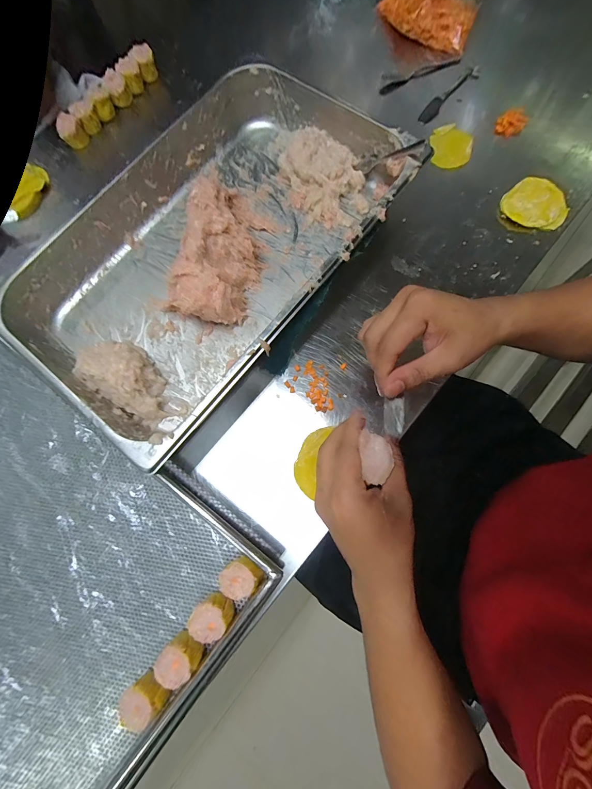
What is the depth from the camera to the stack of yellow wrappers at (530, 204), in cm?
43.1
